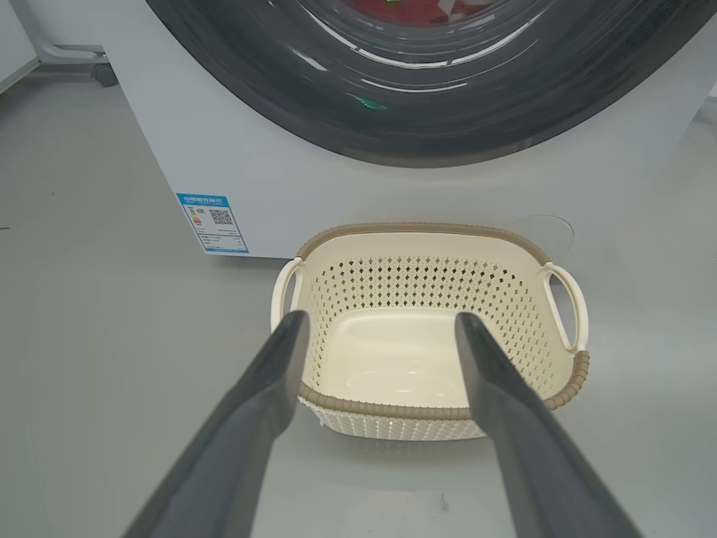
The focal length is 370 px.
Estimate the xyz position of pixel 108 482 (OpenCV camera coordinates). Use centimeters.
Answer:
(-25.8, 22.1, 37.6)

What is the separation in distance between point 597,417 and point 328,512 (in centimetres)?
32.7

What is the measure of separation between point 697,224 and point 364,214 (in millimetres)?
658

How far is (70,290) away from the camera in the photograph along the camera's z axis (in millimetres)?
555

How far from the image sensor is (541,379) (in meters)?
0.347

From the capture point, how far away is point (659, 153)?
0.355 metres

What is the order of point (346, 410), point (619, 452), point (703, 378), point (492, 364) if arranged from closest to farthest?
point (492, 364) → point (346, 410) → point (619, 452) → point (703, 378)

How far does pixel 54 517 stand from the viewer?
13.94 inches

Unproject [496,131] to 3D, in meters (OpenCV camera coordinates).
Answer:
(0.123, -0.122, 0.318)

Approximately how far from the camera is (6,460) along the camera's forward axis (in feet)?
1.292

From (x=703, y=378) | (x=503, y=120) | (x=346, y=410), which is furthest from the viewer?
(x=703, y=378)

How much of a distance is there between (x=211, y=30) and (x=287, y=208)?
0.203 meters

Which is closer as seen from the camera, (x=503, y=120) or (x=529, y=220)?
(x=503, y=120)

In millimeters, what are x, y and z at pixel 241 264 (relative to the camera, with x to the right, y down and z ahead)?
(-178, -5, 579)

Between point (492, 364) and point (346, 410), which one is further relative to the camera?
point (346, 410)

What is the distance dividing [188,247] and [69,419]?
0.922ft

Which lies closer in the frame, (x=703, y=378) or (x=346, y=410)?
(x=346, y=410)

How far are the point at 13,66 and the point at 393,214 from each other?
104.3 centimetres

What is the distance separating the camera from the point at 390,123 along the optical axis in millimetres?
332

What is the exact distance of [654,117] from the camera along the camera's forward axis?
32.9cm

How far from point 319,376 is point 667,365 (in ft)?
1.512

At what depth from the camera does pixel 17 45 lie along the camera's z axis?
0.894 meters

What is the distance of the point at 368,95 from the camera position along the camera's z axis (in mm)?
322
